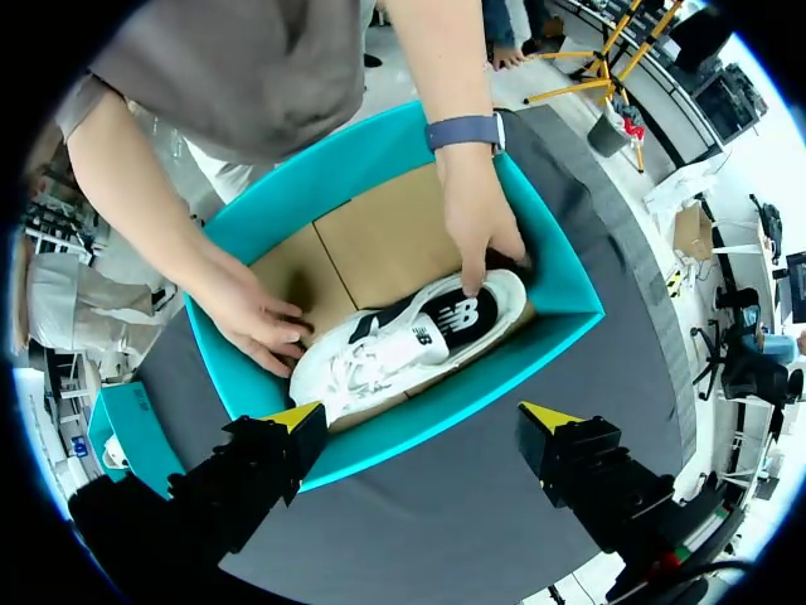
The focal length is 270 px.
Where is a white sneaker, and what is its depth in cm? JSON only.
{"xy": [384, 352], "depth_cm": 25.3}
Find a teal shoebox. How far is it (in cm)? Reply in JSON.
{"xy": [382, 148], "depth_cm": 27.5}
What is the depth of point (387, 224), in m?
0.349
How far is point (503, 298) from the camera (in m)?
0.271
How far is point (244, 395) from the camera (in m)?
0.229
